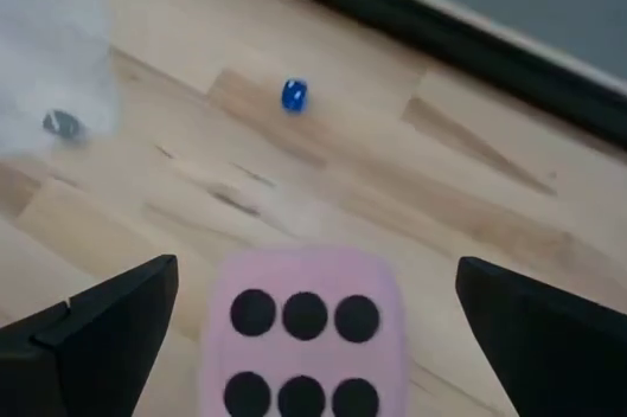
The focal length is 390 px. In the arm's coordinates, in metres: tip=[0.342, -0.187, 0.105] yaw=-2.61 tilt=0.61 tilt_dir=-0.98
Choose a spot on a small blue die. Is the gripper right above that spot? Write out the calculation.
Small blue die: pixel (296, 87)
Going straight down, the gripper lands at: (314, 278)
Error right in the image: about -0.007 m
Error up in the image: about 0.119 m
Image right, in the arm's axes = (cos(yaw), sin(yaw)) = (cos(-2.61), sin(-2.61)) = (-0.862, -0.507)
Image up, in the arm's axes = (-sin(yaw), cos(yaw)) = (0.507, -0.862)
Move = error right * image right + error up * image up = -0.007 * (-0.862, -0.507) + 0.119 * (0.507, -0.862) = (0.066, -0.099) m
New position = tip + move = (0.342, -0.187) + (0.066, -0.099) = (0.408, -0.286) m
Distance to move = sqrt(0.066^2 + (-0.099)^2) = 0.119 m
Lined up (within 0.02 m)? 0.119 >= 0.02, so no
